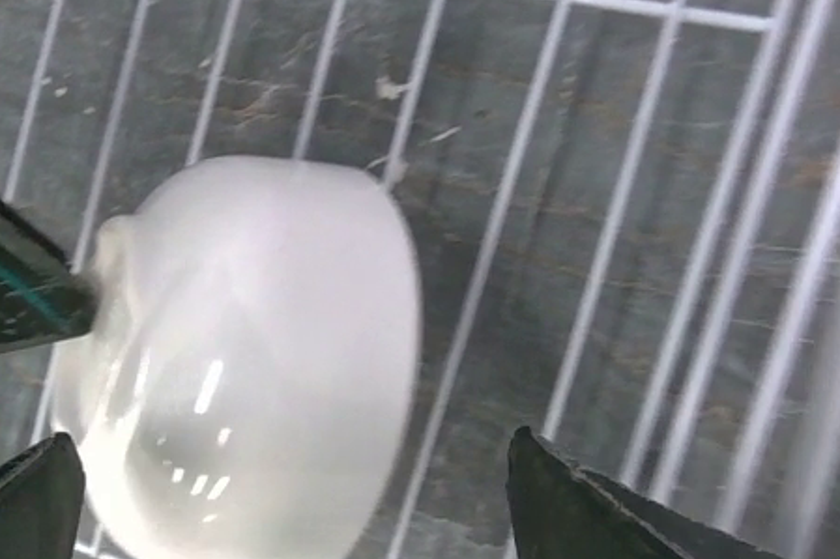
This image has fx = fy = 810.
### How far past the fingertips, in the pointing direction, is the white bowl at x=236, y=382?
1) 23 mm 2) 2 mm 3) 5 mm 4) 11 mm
1

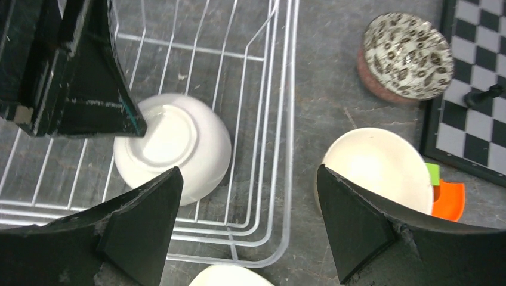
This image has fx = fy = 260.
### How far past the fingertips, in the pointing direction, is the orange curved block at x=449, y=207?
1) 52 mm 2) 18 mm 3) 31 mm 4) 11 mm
1

